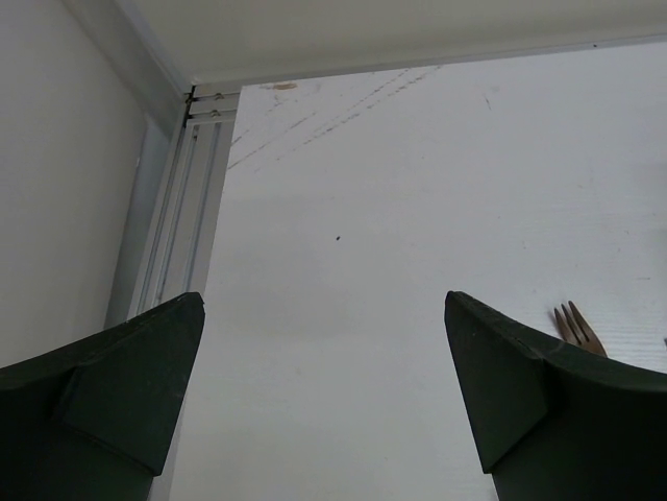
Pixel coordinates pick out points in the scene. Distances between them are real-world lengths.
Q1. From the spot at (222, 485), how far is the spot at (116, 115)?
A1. 0.45 m

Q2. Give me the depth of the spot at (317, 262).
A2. 0.40 m

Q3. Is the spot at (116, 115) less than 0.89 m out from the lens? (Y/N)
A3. Y

